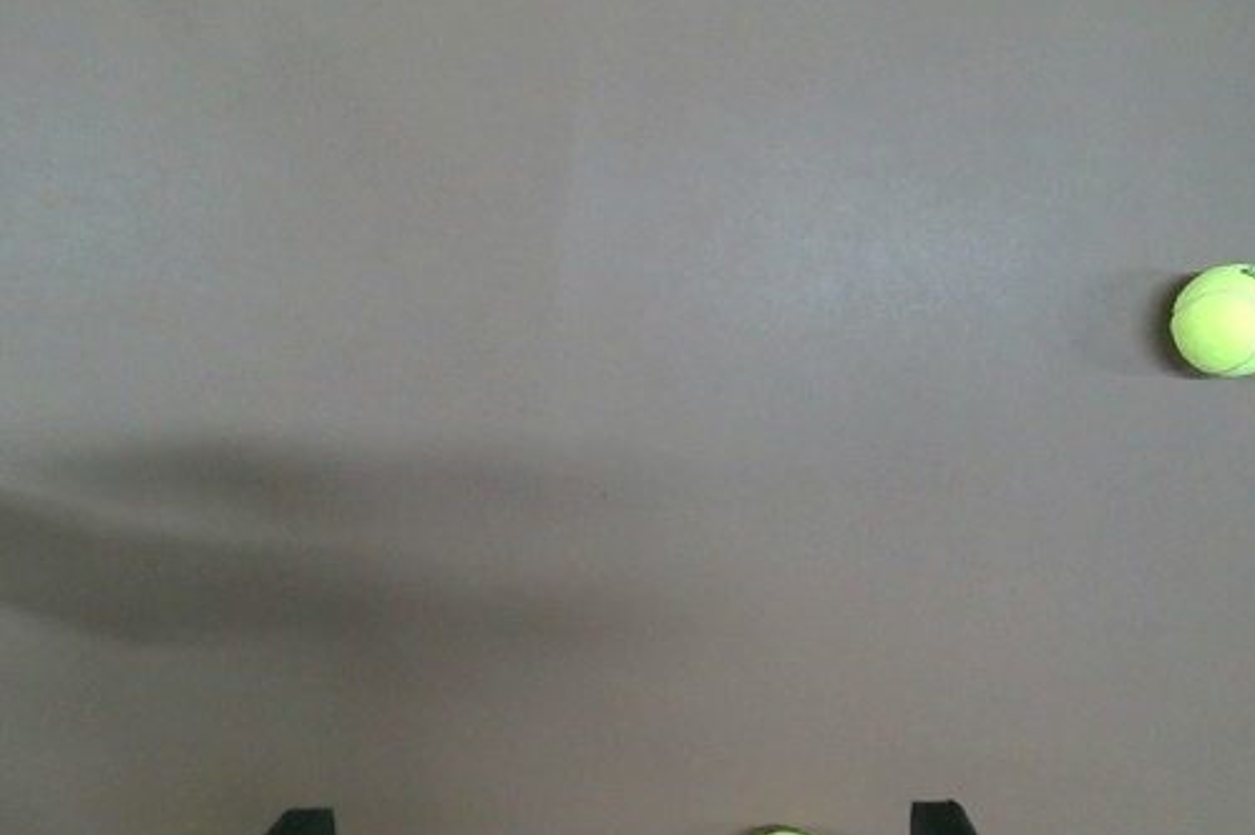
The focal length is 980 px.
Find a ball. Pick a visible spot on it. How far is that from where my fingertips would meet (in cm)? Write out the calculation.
Where the fingertips would meet: pixel (625, 818), depth ≈ 16.4 cm
Ball: pixel (1233, 320), depth ≈ 55.6 cm
Ahead = object depth − fingertip depth = 55.6 − 16.4 = 39.2 cm
Right of the fingertips ≈ 32.4 cm
Down from the fingertips ≈ -14.2 cm
Distance = √(ahead² + right² + down²) = √(39.2² + 32.4² + (-14.2)²) = 52.8 cm
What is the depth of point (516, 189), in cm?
60.7
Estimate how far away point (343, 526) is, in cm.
64.0
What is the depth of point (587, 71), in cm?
59.7
